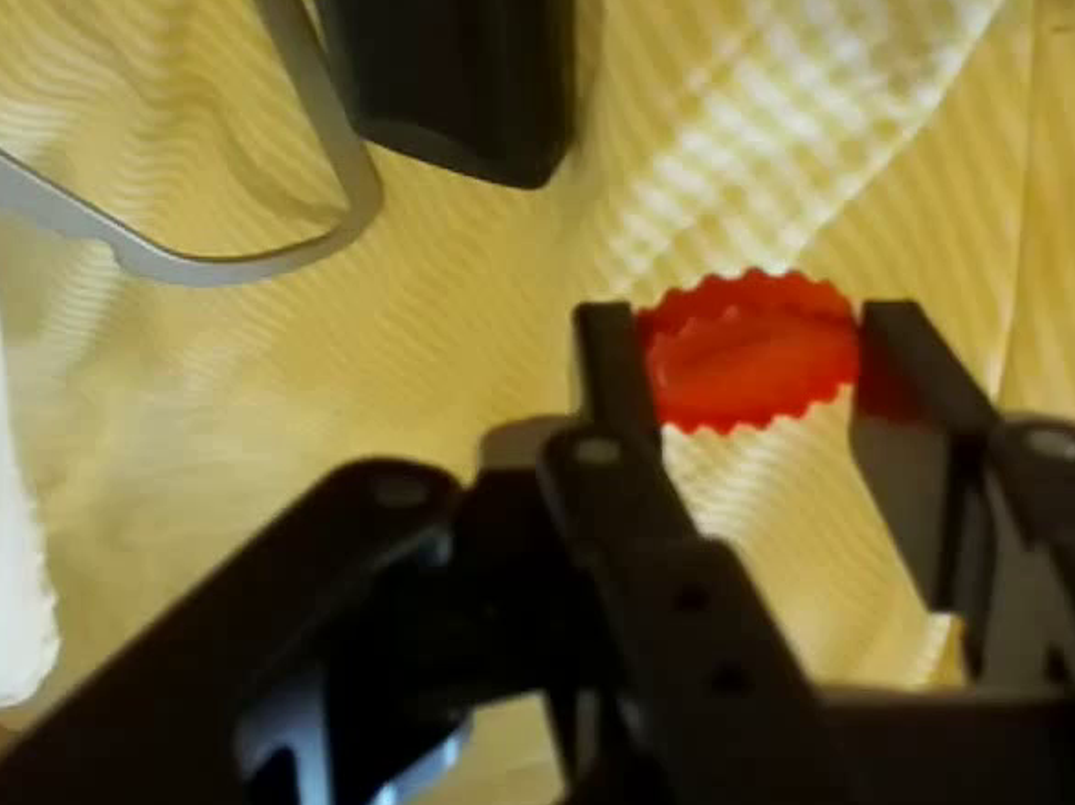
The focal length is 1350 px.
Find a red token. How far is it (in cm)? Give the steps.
Location: (747, 336)
Edges: (738, 278), (764, 424)
Size in the image = sqrt((764 - 738)^2 + (424 - 278)^2) = 148 px
Real size ≈ 1.9 cm
Distance from the camera = focal length * real size / size in the image = 1350 * 1.9 / 148 = 17.3 cm
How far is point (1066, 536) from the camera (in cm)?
10.5
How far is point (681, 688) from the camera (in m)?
0.088
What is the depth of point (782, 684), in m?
0.088
